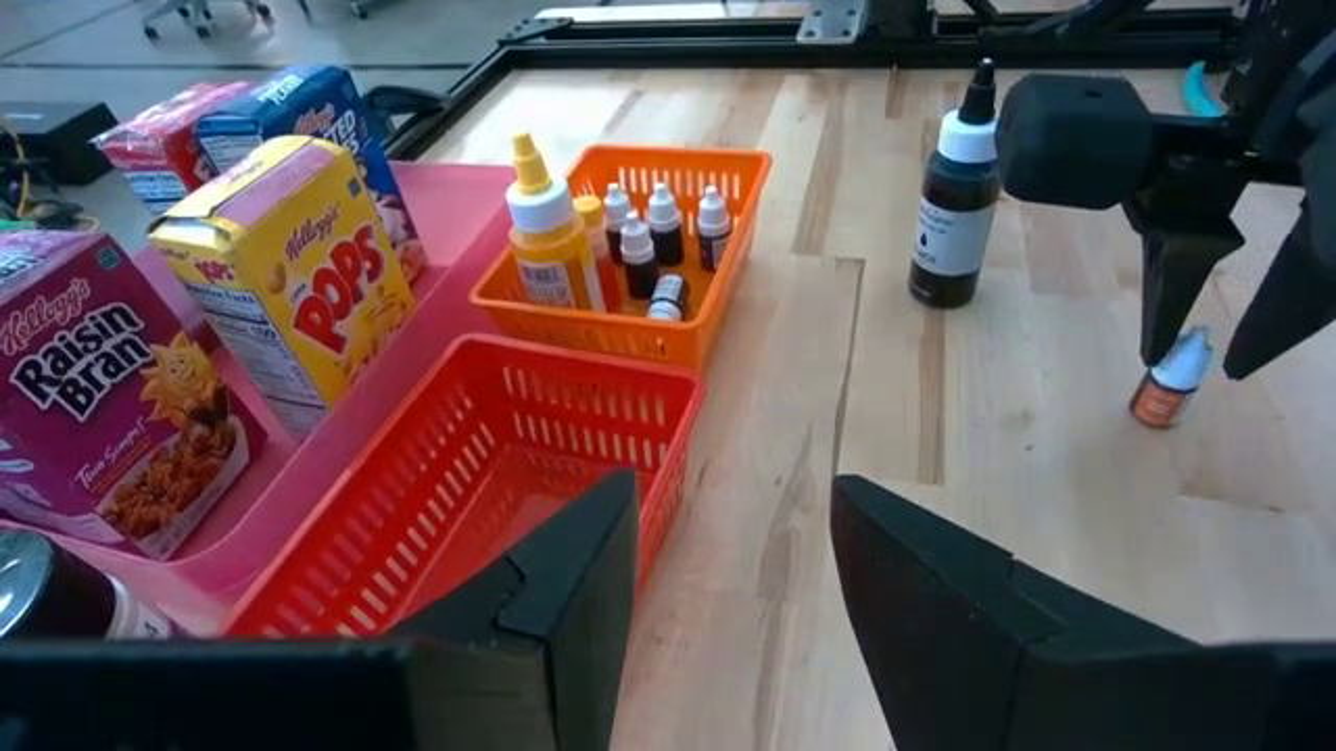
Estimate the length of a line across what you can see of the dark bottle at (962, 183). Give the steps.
Real size ~ 11.7 cm
Endpoints: (938, 305), (987, 59)
Size in pixels = sqrt((987 - 938)**2 + (305 - 59)**2) = 251 px
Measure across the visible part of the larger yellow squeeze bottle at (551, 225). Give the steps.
Real size ~ 3.1 cm
Endpoints: (510, 238), (577, 217)
Size in pixels = sqrt((577 - 510)**2 + (238 - 217)**2) = 70 px
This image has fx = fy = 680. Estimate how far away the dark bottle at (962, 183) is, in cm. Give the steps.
Depth = focal length * real size / size in pixels = 680 * 11.7 / 251 = 31.7 cm
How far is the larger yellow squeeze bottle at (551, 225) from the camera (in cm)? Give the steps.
Depth = focal length * real size / size in pixels = 680 * 3.1 / 70 = 30.1 cm
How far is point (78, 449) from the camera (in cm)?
24.8
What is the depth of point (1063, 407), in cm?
30.1
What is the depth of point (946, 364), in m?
0.328
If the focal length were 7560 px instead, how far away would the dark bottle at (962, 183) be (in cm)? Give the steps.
Depth = focal length * real size / size in pixels = 7560 * 11.7 / 251 = 352.4 cm
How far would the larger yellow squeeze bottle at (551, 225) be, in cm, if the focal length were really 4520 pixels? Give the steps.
Depth = focal length * real size / size in pixels = 4520 * 3.1 / 70 = 200.2 cm
